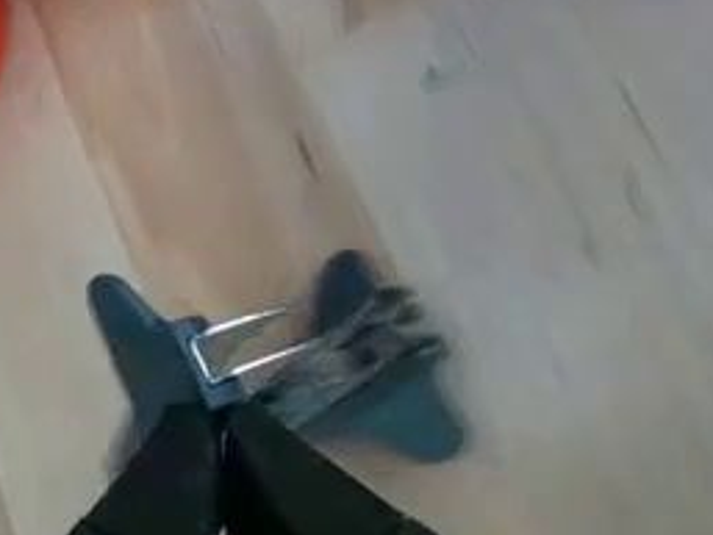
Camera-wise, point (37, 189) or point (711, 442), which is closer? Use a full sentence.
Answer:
Of point (37, 189) and point (711, 442), the shallower in depth is point (711, 442).
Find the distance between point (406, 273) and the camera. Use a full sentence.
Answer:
The distance between the lens and point (406, 273) is 152 mm.
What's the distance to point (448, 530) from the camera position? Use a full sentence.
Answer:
From the viewpoint of this photo, point (448, 530) is 143 mm away.
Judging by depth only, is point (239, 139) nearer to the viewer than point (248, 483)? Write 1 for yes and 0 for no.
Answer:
0
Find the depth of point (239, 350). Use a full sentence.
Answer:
The z-distance from the camera to point (239, 350) is 155 mm.
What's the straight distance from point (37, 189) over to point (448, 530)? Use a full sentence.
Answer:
Measured point to point, point (37, 189) and point (448, 530) are 100 mm apart.
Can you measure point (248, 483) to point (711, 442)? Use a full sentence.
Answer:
distance from point (248, 483) to point (711, 442) is roughly 77 mm
